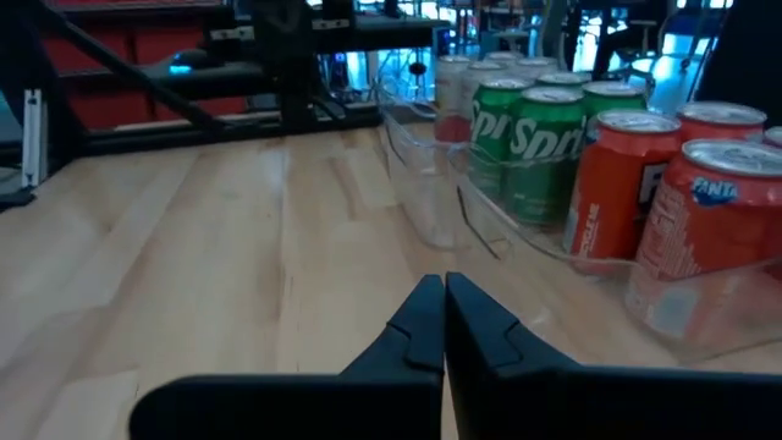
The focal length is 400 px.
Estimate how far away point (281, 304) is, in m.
0.321
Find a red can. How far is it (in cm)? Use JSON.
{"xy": [626, 159], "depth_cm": 27.6}
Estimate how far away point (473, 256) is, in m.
0.367
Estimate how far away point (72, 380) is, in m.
0.264
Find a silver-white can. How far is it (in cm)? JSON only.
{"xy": [452, 62], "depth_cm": 55.2}
